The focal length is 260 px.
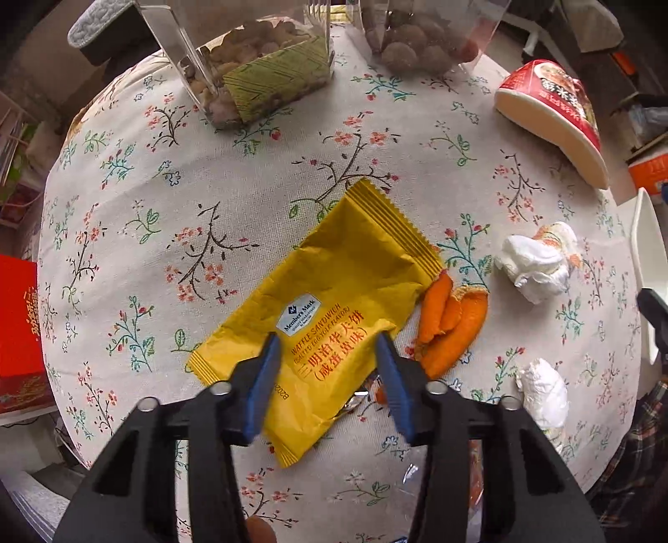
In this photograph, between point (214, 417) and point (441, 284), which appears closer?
point (214, 417)

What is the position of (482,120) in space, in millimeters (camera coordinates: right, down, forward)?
(110, -112, 135)

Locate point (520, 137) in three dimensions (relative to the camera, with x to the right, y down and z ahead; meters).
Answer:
(0.147, -0.107, 0.135)

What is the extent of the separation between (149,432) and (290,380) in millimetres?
69

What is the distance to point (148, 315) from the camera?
0.121 m

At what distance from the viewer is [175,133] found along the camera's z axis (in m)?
0.132

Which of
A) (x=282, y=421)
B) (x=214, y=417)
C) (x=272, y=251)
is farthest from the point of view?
(x=272, y=251)

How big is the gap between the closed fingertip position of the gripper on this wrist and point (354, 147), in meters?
0.108

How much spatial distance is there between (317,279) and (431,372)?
0.066 m

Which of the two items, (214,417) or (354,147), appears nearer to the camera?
(214,417)

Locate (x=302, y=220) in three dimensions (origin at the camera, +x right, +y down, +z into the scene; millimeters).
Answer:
(-13, -28, 127)

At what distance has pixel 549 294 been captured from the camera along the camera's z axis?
95mm

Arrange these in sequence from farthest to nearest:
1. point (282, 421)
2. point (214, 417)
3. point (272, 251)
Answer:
point (272, 251) > point (282, 421) > point (214, 417)

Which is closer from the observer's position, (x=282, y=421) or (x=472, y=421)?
(x=472, y=421)

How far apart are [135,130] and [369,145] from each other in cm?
17.3

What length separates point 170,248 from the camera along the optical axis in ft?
0.409

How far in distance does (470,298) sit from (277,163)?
4.78 inches

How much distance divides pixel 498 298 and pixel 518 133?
0.134 metres

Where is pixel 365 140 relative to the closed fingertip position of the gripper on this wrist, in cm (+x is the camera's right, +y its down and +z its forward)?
(2.1, -11.2, 0.1)

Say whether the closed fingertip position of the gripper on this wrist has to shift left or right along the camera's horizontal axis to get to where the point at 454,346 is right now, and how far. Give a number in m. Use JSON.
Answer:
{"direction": "right", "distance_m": 0.057}

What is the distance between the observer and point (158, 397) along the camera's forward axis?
0.116 m

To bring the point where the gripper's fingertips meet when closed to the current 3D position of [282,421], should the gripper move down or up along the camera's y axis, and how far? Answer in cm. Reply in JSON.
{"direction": "down", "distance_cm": 3.0}

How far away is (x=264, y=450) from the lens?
11.3 cm

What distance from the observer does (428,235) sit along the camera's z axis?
0.415ft

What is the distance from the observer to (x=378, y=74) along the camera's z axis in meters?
0.138

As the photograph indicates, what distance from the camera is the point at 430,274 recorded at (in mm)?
115

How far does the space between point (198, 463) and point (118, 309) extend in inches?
5.07
